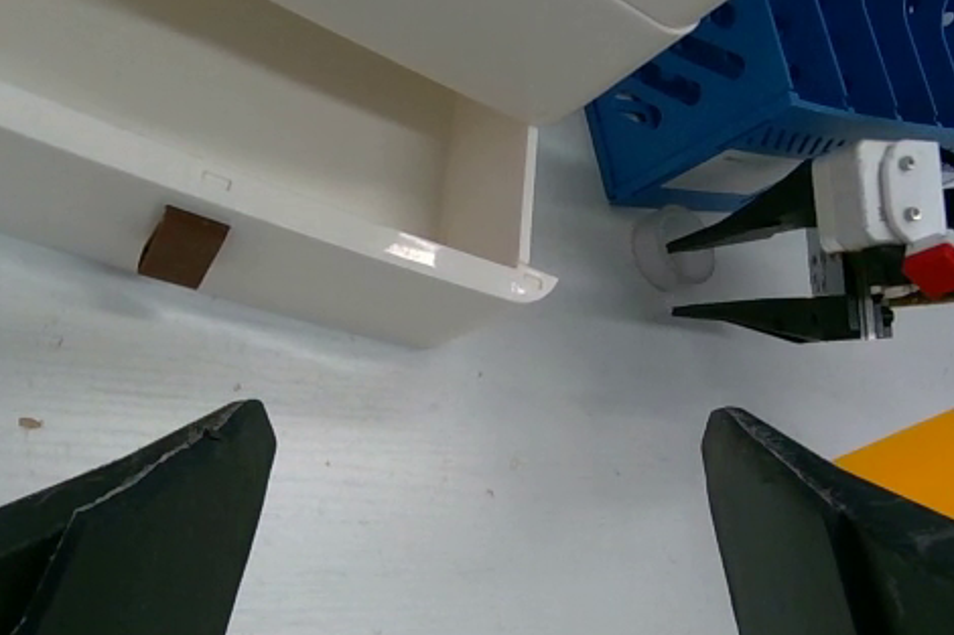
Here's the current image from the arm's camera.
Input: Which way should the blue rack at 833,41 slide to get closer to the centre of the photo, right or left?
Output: Left.
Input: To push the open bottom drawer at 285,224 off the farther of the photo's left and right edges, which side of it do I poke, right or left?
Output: Left.
